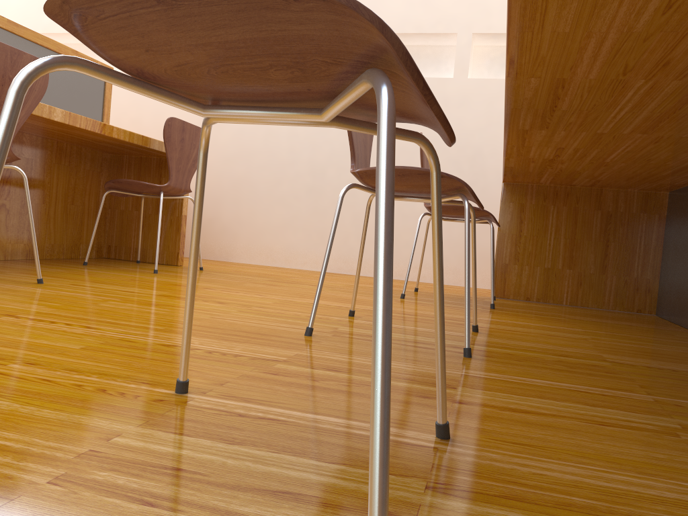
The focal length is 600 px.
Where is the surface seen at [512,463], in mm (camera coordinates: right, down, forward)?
(187, 229, 663)

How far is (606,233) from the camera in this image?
274 cm

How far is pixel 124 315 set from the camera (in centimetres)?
142

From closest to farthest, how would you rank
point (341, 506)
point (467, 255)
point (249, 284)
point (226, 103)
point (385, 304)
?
point (385, 304)
point (341, 506)
point (226, 103)
point (467, 255)
point (249, 284)

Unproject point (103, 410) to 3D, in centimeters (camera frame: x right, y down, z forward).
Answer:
(-29, 18, 72)

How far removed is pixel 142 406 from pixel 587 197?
2.48 metres

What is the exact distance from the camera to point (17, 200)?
2.60 meters

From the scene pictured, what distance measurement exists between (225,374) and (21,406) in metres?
0.31

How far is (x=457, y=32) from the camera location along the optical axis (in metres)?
3.47

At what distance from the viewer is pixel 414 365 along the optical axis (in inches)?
44.9

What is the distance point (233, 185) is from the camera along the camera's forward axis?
3.84 m

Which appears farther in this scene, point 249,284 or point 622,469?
point 249,284

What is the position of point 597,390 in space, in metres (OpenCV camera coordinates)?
(0.46, 0.24, 1.07)

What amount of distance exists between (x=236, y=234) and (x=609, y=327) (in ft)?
7.97

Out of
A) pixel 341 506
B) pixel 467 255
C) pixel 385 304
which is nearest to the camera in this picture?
pixel 385 304

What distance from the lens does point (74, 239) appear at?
2976 millimetres

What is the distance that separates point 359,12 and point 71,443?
0.51m

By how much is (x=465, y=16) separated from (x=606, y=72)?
2663mm

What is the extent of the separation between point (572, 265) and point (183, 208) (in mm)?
1947

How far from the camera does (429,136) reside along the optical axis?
3.52 m

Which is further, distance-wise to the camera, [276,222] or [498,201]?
[276,222]

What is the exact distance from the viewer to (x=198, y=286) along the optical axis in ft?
7.24
